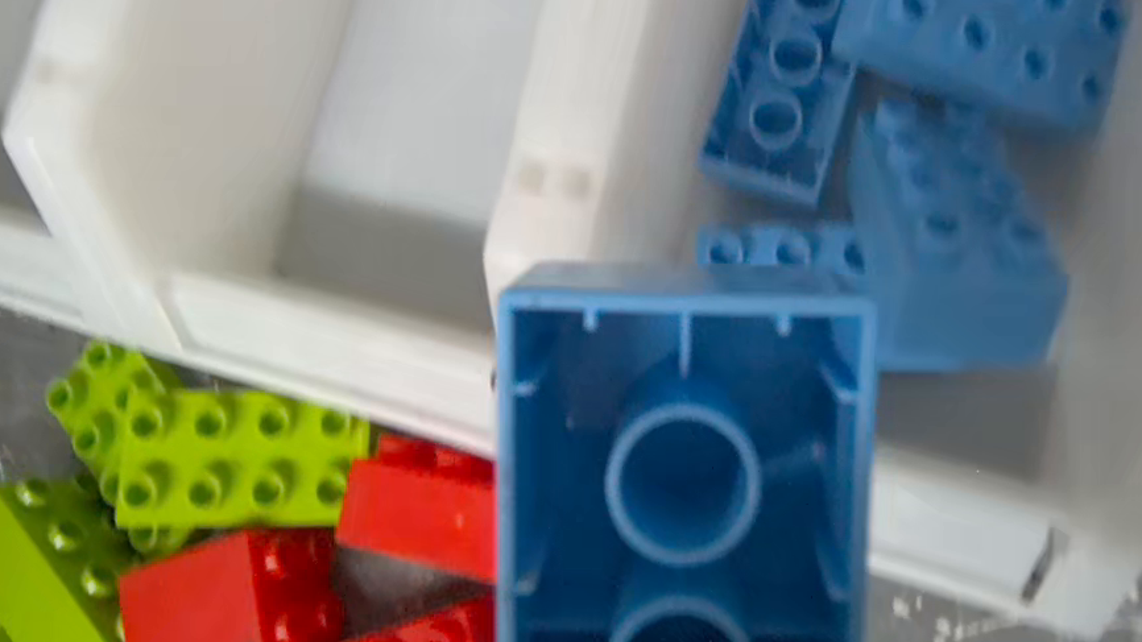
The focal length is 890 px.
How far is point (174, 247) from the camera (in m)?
0.23
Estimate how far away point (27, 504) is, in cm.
24.1
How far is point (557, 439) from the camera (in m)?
0.08
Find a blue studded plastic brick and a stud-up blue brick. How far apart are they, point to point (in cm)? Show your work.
Blue studded plastic brick: pixel (786, 92), depth ~ 22.0 cm
Stud-up blue brick: pixel (961, 268), depth ~ 17.0 cm
Gap in the image plane ~ 4.7 cm
Depth gap = 22.0 - 17.0 = 5.0 cm
Total distance = sqrt(gap in the image plane**2 + depth gap**2) = sqrt(4.7**2 + 5.0**2) = 6.9 cm
